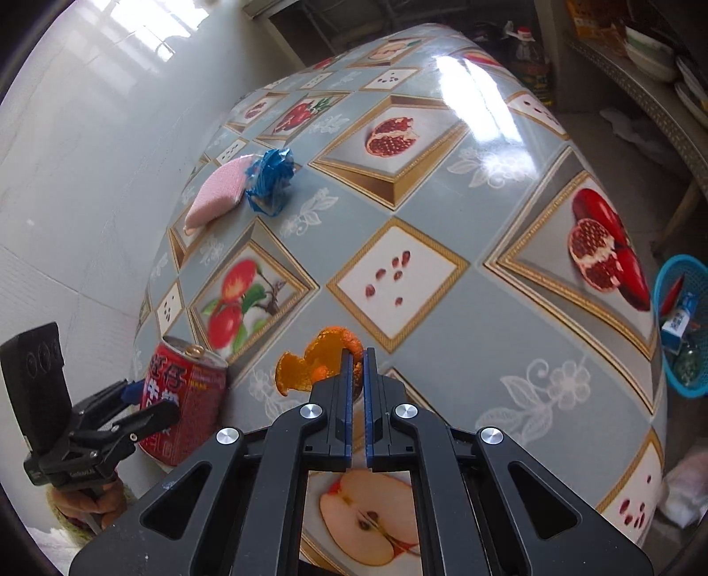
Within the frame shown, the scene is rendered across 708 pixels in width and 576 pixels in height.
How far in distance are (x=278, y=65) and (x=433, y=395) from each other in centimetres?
118.8

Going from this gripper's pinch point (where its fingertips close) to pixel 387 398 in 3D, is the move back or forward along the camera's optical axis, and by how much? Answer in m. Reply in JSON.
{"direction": "back", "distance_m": 0.043}

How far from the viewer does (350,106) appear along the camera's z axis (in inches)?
11.02

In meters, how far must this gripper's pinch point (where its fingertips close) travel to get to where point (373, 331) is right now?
0.031

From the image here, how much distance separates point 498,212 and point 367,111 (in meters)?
0.207

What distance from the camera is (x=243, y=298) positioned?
8.69 inches

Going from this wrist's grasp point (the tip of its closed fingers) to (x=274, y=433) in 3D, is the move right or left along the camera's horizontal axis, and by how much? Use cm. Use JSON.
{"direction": "left", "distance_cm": 2.6}

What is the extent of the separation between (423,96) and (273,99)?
385 millimetres

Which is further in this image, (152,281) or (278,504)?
(152,281)

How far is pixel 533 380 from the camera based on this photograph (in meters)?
0.104

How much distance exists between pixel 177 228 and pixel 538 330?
0.473m

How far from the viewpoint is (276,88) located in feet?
1.569

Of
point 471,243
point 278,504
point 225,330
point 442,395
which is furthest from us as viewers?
point 225,330

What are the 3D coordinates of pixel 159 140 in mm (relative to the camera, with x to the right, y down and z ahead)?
(-432, -322, 390)

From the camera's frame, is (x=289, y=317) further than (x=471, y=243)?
Yes

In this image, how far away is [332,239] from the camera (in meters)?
0.199

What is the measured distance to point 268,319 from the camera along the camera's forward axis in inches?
7.77

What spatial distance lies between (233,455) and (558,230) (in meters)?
0.175

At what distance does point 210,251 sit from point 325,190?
16.1 cm

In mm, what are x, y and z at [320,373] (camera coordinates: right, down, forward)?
(-18, 36, 116)

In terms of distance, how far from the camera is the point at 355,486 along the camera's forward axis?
0.123 m

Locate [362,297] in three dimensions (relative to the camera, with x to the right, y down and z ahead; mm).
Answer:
(0, 4, 168)

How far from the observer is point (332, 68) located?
0.393 meters

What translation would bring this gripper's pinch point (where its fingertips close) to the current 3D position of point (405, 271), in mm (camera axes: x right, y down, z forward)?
(24, -48, 32)

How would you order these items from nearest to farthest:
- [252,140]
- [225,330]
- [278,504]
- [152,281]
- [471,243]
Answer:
[278,504] → [471,243] → [225,330] → [152,281] → [252,140]

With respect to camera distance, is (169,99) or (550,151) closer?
(550,151)

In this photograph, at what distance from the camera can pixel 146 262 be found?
1.266 ft
